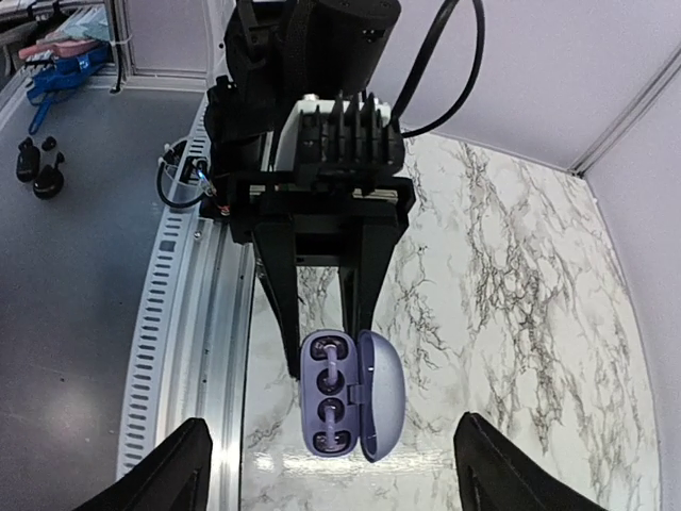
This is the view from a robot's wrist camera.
(1) In the camera's frame, what displacement brings the lid at column 381, row 375 to where the charging case at column 367, row 398 is? Give left/right, up/down and forward/back.
Solution: 0.5 centimetres left, 1.2 centimetres down and 0.2 centimetres forward
(2) Is the lid more than 4 centimetres in width? Return a boolean.
Solution: false
